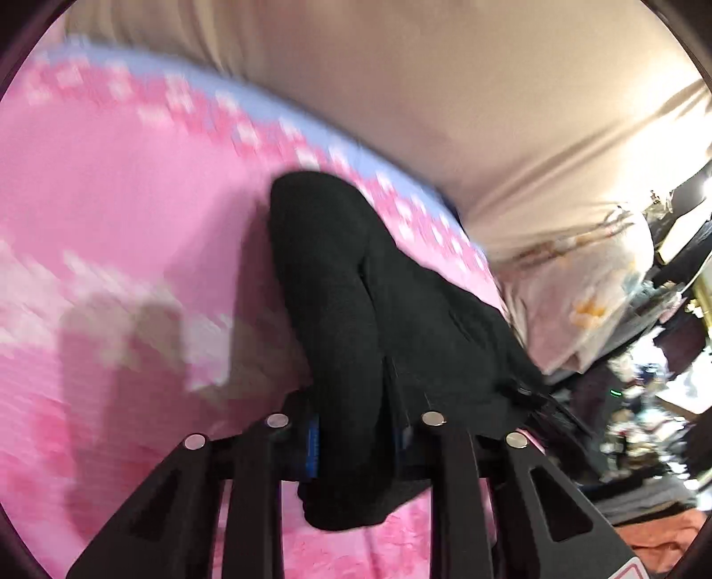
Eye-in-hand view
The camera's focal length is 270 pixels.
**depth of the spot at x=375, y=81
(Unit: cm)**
31.6 cm

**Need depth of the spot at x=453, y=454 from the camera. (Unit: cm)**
6.1 cm

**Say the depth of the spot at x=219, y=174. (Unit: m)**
0.219 m

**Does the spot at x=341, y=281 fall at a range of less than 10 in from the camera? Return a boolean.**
True

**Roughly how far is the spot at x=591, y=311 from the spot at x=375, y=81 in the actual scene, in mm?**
732 mm

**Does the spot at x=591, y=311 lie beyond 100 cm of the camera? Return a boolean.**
False

